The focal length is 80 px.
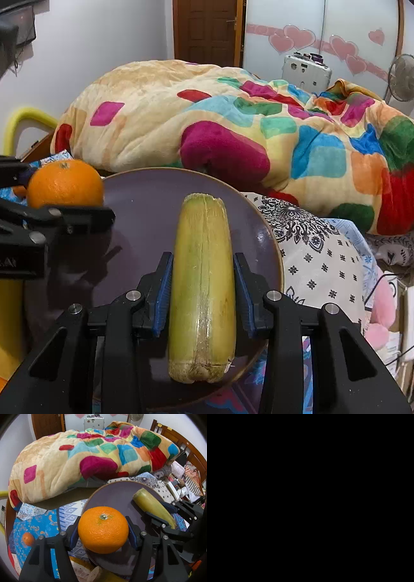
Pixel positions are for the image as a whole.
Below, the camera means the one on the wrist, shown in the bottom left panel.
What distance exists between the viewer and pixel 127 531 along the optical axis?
8.2 centimetres

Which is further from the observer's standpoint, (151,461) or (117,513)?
(151,461)

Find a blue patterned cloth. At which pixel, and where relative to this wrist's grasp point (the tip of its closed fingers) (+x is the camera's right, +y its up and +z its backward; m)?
[42, 524], offset (-0.137, -0.026, -0.002)

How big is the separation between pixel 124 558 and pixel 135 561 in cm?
2.3

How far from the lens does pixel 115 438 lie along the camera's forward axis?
1.373 ft

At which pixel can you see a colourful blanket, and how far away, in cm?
(90, 456), 25.5 cm

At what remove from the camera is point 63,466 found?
10.85 inches

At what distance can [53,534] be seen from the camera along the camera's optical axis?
0.414 ft

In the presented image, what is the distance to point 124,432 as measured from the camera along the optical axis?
51.3 centimetres

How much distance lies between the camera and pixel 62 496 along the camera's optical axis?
310 mm

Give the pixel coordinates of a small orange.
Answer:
(28, 539)

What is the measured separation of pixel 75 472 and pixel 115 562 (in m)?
0.282

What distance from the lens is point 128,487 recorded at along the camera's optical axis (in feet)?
0.568

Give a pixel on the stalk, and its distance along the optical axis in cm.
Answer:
(151,507), 12.6 cm

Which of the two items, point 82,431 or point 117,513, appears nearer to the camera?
point 117,513

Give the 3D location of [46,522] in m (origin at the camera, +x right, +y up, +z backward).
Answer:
(-0.126, -0.056, -0.136)

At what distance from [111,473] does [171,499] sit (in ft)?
0.809

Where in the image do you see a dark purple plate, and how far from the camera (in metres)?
[116, 493], 0.167 metres

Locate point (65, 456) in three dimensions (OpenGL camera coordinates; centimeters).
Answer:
(-17.1, 18.2, -29.4)

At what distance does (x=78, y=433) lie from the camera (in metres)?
0.524

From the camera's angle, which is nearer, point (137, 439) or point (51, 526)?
point (51, 526)

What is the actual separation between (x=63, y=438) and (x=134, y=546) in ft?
2.326
